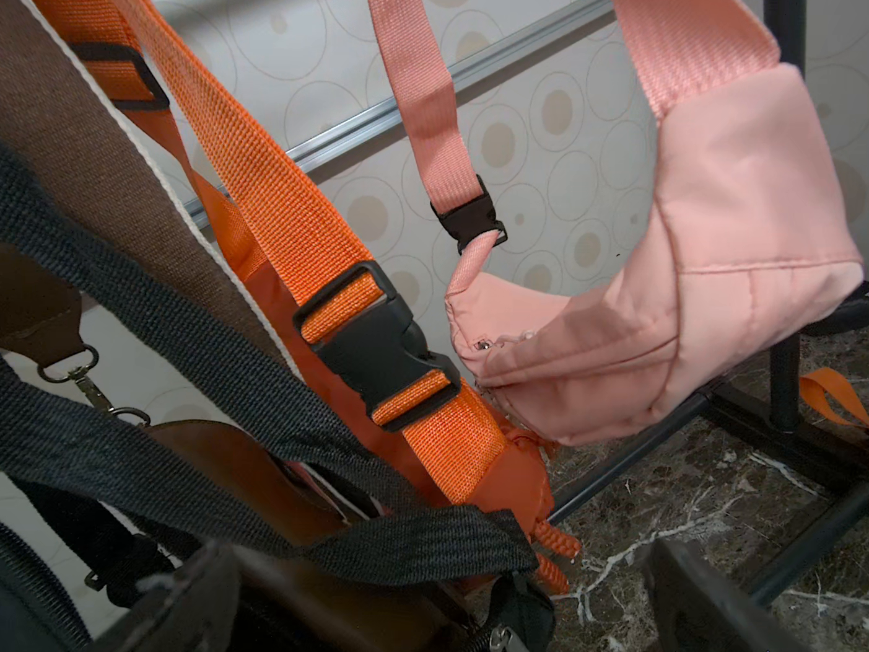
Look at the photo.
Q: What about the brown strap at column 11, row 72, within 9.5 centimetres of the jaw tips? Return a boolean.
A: false
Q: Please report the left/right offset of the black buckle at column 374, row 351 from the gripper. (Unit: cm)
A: left: 2.6 centimetres
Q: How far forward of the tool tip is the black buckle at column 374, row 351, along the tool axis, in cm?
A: approx. 7.0 centimetres
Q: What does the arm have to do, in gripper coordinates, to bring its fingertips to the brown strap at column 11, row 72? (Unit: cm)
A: left: 12.1 centimetres; up: 9.5 centimetres; forward: 7.1 centimetres
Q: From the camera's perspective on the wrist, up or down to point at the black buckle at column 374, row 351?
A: up
